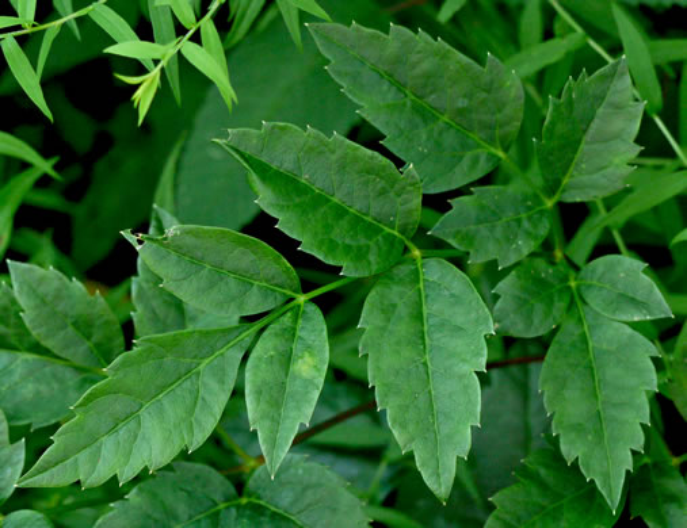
the green leaflet at pixel (428, 362) span across: 2.9 cm
approx. length of the green leaflet at pixel (428, 362): 5.8 cm
